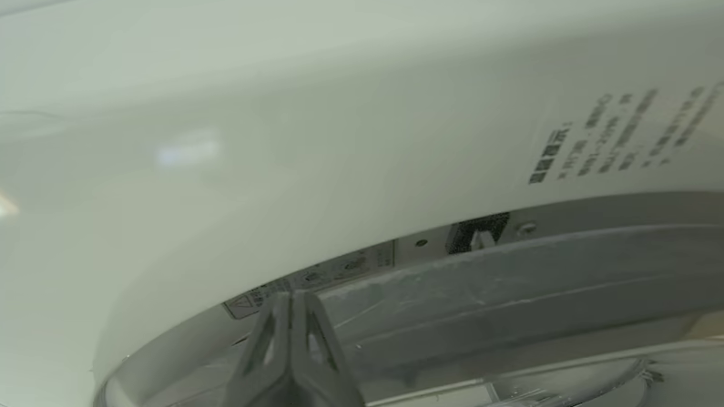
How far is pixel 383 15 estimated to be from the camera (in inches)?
3.29

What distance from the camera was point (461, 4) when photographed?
87mm

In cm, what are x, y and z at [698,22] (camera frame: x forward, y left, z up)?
(9.5, -6.2, 3.3)

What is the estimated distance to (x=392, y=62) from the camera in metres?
0.08

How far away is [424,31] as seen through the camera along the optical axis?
0.08m

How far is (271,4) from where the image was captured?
0.08 m

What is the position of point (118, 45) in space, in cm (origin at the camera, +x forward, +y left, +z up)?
(7.9, 4.4, 2.9)

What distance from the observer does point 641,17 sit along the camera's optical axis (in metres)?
0.09

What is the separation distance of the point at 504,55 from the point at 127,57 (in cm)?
6.7

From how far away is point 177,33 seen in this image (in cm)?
8.0

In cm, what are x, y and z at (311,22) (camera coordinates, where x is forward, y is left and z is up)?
(8.2, 0.9, 3.1)

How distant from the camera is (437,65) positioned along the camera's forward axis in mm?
85

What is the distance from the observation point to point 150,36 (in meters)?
0.08
